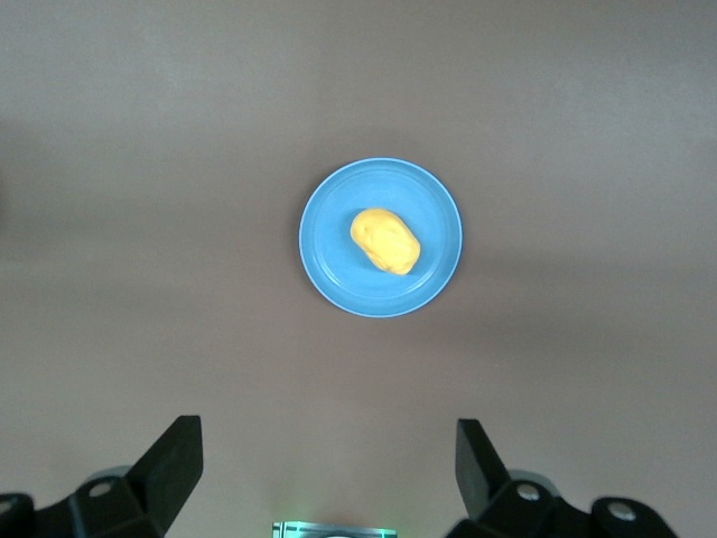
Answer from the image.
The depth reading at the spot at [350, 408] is 0.616m.
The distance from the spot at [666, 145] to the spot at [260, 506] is 0.750m.
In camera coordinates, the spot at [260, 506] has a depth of 0.662m.
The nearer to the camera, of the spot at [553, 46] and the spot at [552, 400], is the spot at [553, 46].
